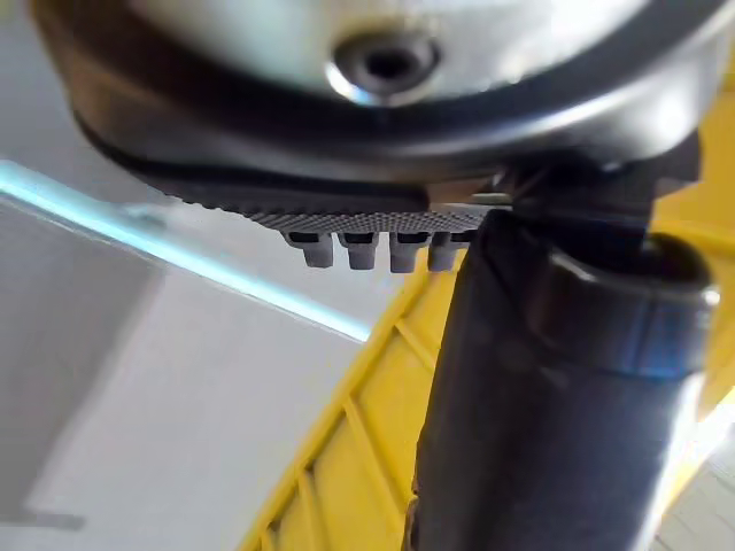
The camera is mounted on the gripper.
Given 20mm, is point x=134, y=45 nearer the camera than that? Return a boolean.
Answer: false
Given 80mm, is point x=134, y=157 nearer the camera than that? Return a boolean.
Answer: true
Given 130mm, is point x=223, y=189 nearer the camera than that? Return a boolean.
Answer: true
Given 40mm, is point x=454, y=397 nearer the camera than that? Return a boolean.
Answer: false
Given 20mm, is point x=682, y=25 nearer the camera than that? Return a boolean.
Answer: false
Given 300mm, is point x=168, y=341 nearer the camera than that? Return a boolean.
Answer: false
